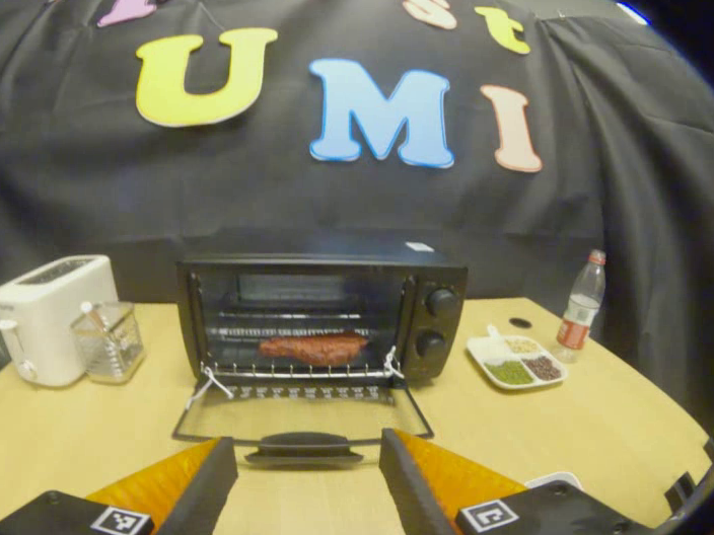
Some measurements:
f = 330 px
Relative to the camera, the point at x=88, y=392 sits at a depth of 32.4 centimetres.
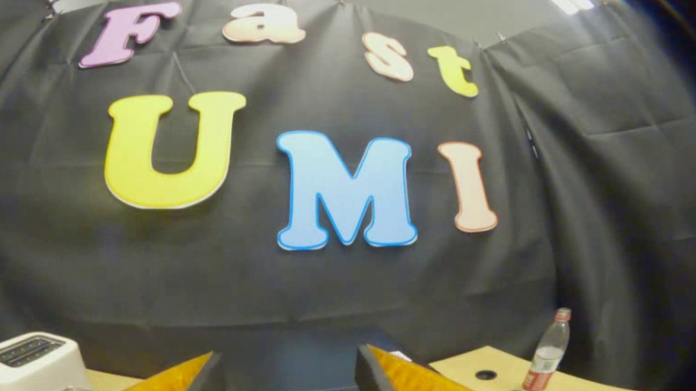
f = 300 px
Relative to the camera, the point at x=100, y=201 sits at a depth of 47.0 centimetres.
